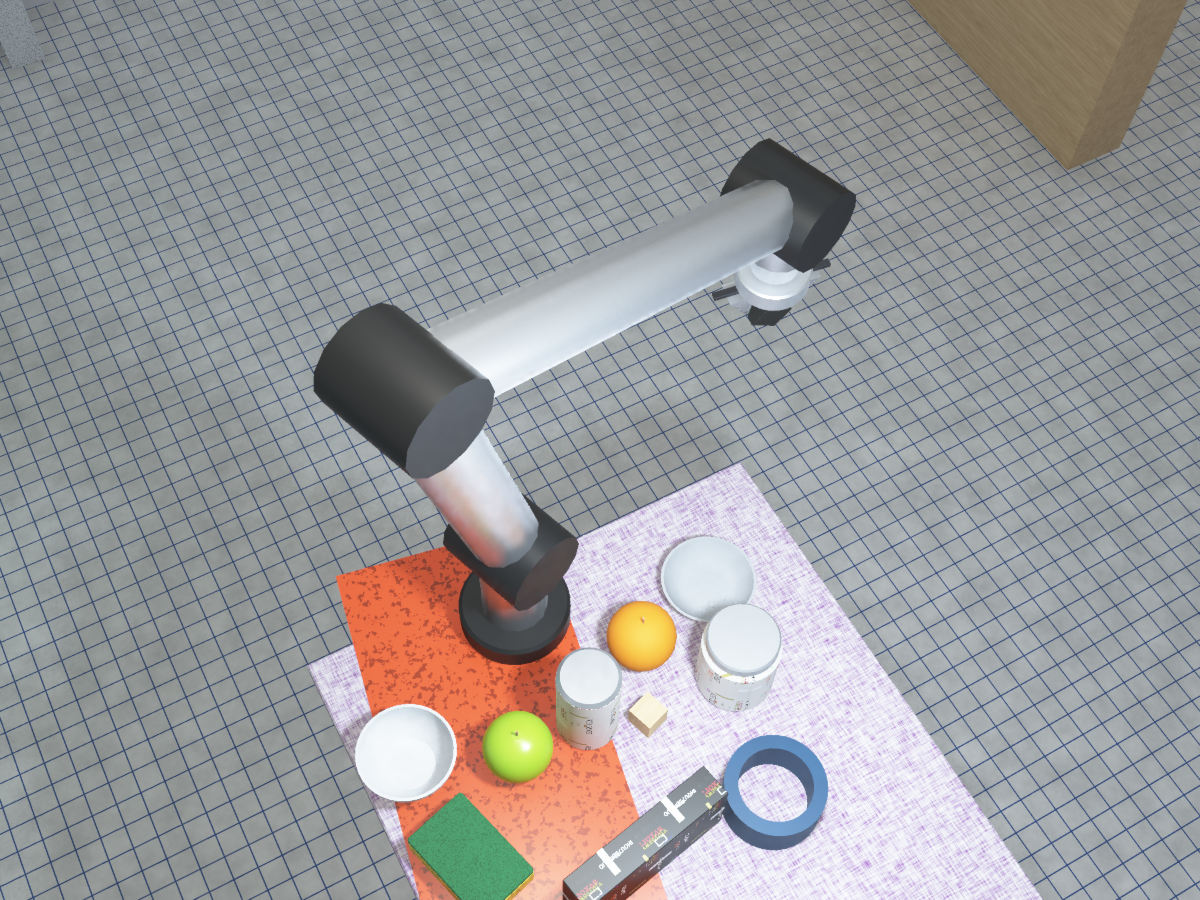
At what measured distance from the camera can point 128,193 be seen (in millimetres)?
3016

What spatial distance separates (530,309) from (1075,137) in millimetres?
2224

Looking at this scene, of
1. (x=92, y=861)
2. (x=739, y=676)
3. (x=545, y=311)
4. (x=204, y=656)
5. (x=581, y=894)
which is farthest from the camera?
(x=204, y=656)

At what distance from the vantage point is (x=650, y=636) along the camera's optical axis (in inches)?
59.78

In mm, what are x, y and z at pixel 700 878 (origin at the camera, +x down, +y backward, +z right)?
(428, -1454, 101)

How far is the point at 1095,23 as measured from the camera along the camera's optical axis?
9.326 feet

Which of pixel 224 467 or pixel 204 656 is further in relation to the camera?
pixel 224 467

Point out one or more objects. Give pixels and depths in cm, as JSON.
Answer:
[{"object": "bowl", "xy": [406, 753], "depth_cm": 151.1}]

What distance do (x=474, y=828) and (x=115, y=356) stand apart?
65.84 inches

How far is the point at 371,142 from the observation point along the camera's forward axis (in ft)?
10.191

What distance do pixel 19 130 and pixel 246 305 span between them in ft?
2.325

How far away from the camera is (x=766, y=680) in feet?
4.893

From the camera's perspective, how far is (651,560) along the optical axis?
5.382 feet

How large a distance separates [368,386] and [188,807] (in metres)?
1.512

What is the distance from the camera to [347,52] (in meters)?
3.247

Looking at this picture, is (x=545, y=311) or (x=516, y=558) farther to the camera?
(x=516, y=558)

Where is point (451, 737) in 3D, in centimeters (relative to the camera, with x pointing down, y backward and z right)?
(29.4, -148.5, -15.2)

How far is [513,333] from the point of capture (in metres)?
1.130
